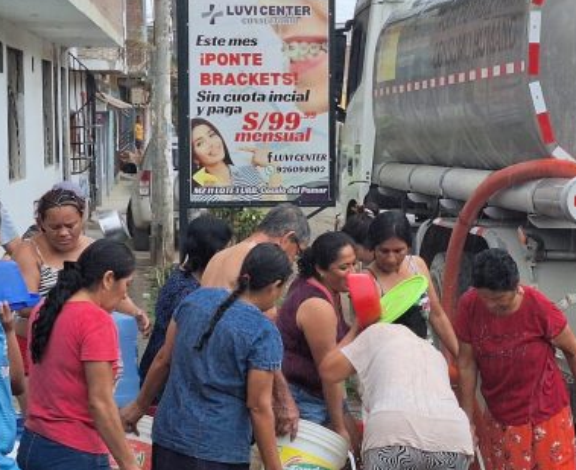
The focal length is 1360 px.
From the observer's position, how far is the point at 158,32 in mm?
17883

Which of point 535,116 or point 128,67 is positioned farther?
point 128,67

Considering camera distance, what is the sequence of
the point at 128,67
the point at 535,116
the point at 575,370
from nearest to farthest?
the point at 575,370, the point at 535,116, the point at 128,67

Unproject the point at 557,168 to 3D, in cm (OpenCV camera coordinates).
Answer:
(146, -36, 729)

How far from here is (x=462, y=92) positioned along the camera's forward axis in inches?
352

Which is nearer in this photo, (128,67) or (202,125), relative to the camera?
(202,125)

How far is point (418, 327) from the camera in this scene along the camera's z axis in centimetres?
745

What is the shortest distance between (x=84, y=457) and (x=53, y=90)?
16381mm

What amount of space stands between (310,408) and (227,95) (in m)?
4.28

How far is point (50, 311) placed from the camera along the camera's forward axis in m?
4.66

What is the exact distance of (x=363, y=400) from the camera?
5.31 metres

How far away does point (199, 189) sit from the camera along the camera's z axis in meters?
9.51

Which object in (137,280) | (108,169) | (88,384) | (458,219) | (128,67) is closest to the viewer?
(88,384)

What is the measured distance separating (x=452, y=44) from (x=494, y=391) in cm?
412

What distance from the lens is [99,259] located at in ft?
15.2

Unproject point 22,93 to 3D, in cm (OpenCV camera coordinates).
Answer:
(-308, -164, 1603)

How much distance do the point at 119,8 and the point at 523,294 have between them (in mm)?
16423

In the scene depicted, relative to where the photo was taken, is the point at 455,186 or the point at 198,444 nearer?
the point at 198,444

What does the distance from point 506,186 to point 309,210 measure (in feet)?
14.7

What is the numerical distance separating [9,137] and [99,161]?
65.2 feet

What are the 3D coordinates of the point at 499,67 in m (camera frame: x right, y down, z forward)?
(1.25, -0.99, 7.98)

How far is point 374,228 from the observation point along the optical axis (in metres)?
6.20

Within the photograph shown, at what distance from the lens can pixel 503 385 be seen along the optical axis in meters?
5.64
